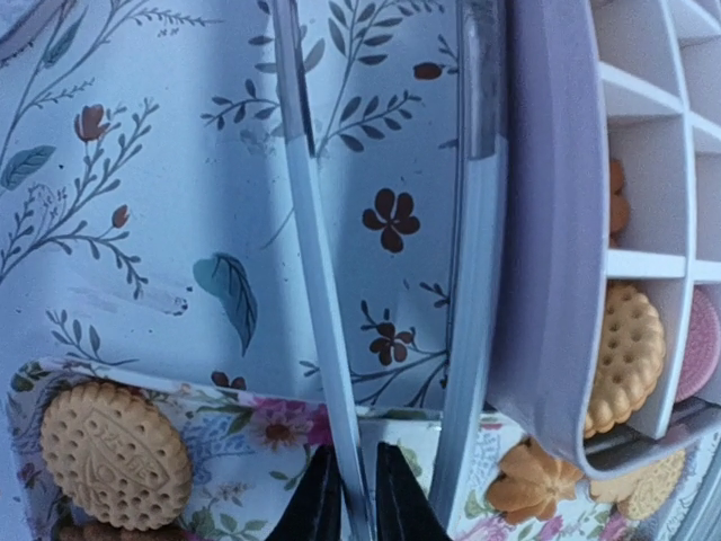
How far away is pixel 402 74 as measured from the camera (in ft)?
0.34

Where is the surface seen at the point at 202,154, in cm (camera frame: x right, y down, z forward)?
(-4.2, -3.0, 9.6)

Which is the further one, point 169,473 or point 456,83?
point 456,83

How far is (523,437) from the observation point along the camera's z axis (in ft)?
0.39

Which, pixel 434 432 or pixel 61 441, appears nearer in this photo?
pixel 61 441

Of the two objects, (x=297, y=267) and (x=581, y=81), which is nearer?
(x=581, y=81)

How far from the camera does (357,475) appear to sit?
8.1 cm

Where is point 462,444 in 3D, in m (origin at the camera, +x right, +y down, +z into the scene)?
(0.024, 0.041, 0.079)

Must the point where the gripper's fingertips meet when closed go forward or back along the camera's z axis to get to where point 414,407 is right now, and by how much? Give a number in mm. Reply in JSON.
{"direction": "forward", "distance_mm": 18}

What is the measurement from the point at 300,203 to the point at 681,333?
10.2 cm

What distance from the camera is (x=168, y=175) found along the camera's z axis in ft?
0.31

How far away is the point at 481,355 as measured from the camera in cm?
7.8

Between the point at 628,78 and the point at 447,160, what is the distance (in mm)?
57

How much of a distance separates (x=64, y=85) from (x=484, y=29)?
0.393ft

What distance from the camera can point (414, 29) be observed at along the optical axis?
0.343ft

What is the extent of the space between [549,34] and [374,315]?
0.276 feet

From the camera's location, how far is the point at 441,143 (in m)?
0.11

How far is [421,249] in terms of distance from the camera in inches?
4.30

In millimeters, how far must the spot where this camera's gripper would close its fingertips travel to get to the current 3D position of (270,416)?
27

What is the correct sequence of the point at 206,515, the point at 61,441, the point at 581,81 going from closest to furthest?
the point at 581,81, the point at 61,441, the point at 206,515

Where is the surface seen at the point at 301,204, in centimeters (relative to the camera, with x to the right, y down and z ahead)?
(-1.3, -1.5, 9.1)

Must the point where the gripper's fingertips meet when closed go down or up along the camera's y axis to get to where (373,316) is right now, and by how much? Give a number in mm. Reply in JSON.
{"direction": "up", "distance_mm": 38}

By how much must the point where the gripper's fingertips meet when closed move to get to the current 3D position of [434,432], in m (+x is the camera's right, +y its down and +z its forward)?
(0.024, 0.000, 0.017)

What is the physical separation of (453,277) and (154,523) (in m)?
0.12

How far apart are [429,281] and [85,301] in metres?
0.10

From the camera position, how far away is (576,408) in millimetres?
59

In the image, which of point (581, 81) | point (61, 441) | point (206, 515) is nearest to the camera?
point (581, 81)
